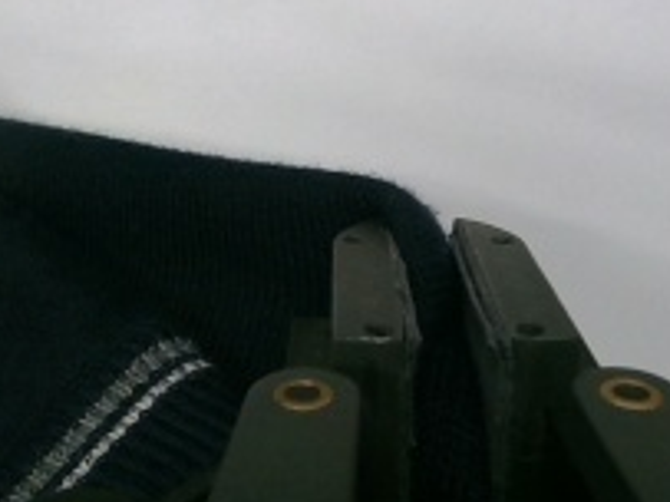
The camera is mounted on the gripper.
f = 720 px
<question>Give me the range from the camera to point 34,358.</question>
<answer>112 mm</answer>
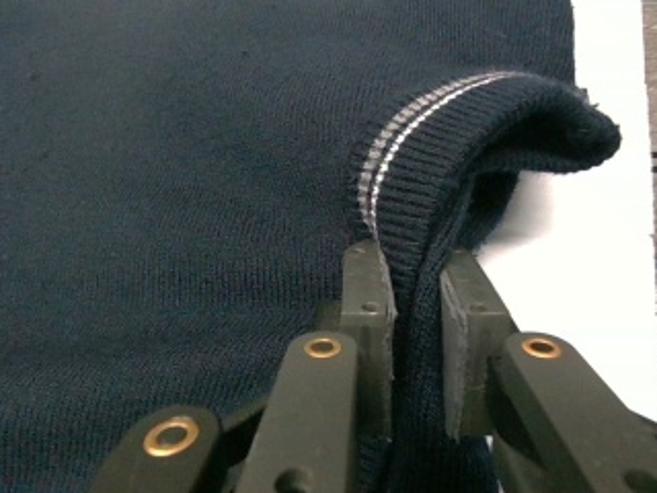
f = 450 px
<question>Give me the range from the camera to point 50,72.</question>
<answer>205 mm</answer>
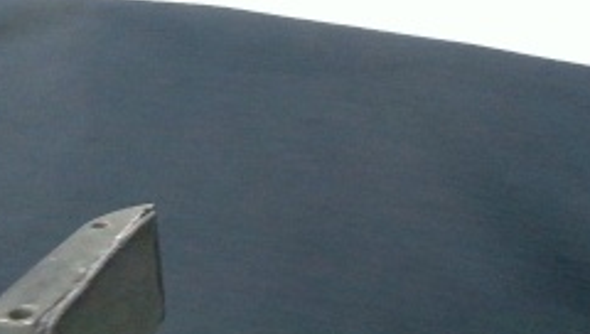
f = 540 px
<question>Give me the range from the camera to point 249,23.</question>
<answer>291 mm</answer>
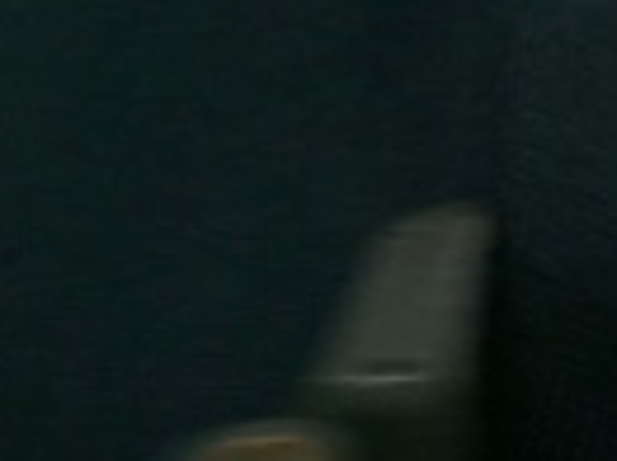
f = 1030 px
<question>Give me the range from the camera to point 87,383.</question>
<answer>107 mm</answer>
